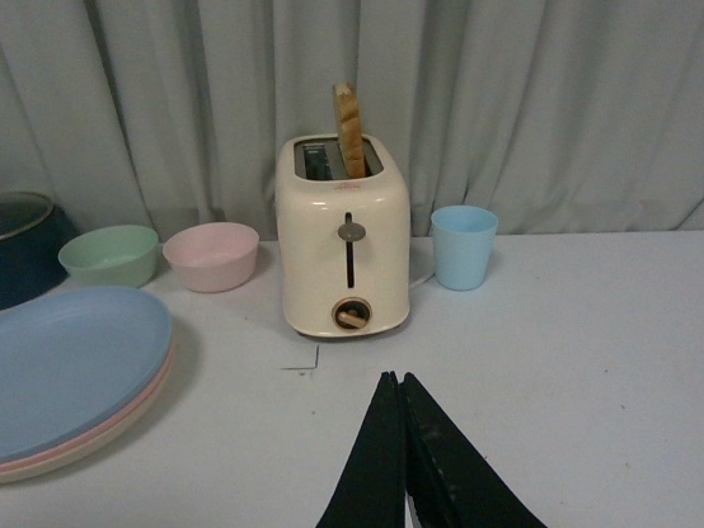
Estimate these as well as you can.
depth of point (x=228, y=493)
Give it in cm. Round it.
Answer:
37 cm or so.
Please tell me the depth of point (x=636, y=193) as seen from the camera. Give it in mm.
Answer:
Maybe 697 mm.
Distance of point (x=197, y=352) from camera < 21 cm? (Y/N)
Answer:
N
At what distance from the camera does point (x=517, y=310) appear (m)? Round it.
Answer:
Its depth is about 0.58 m.
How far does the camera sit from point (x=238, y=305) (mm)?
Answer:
That's 587 mm.
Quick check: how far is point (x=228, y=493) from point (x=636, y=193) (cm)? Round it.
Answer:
Roughly 64 cm in a straight line.
